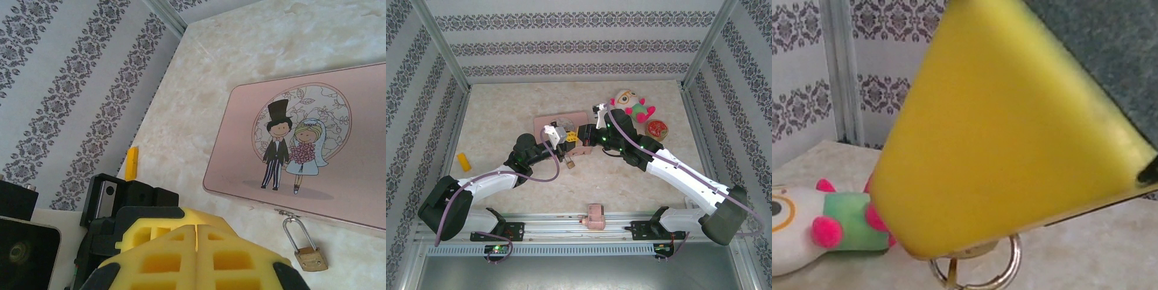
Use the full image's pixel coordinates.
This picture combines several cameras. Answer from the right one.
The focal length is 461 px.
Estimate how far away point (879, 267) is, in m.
0.500
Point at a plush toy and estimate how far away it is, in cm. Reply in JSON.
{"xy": [784, 227], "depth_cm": 45.2}
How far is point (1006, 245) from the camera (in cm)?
53.1
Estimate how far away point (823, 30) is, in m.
0.793
